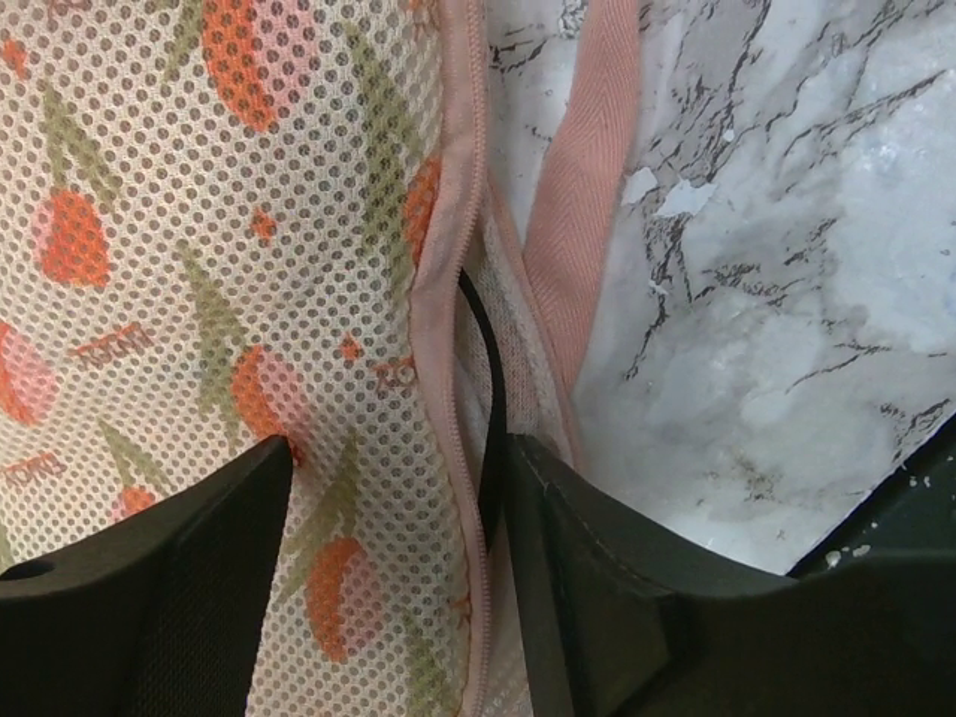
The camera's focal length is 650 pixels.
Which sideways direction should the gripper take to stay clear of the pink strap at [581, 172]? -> left
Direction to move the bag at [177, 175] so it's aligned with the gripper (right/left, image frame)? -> right
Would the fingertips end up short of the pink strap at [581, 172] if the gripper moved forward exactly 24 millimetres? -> yes
